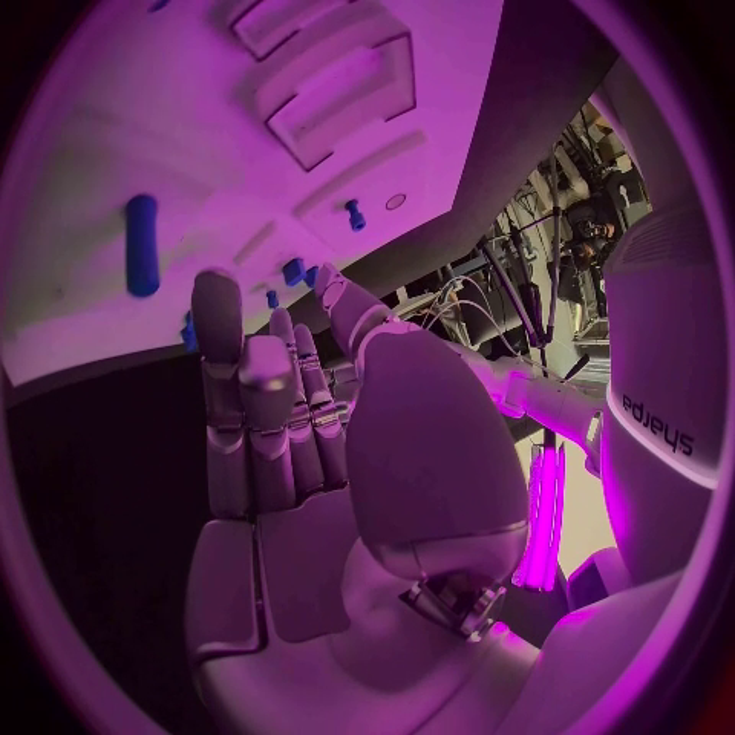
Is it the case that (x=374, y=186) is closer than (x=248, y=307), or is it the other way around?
(x=374, y=186)

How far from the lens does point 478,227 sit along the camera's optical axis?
14.95 inches

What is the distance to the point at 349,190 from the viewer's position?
0.468 feet

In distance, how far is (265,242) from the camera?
0.157 metres

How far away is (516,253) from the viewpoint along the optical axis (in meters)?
0.595

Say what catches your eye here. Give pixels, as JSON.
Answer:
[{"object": "blue cylinder", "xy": [140, 247]}]

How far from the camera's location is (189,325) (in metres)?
0.183

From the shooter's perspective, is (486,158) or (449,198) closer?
(486,158)

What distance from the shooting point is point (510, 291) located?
0.556m

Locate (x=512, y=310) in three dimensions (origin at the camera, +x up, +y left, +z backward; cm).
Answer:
(32.9, -108.3, -125.0)

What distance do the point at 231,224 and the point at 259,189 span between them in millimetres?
32

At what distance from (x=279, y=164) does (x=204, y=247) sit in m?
0.078

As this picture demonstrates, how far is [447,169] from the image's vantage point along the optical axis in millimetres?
160

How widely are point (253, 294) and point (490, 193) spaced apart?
0.366 meters

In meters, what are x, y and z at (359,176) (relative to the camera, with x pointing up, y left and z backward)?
(0.115, 0.003, -0.131)

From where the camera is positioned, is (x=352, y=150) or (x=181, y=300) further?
(x=181, y=300)

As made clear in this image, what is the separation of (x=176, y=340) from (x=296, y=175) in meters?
0.239

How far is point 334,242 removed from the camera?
0.214 meters
